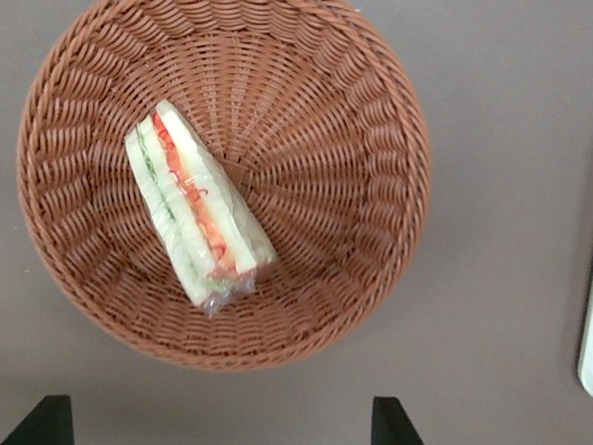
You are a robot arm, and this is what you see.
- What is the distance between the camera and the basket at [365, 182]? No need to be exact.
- 40 centimeters
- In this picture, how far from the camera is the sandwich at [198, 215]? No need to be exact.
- 32 centimeters
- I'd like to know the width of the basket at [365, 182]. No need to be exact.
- 29 centimeters
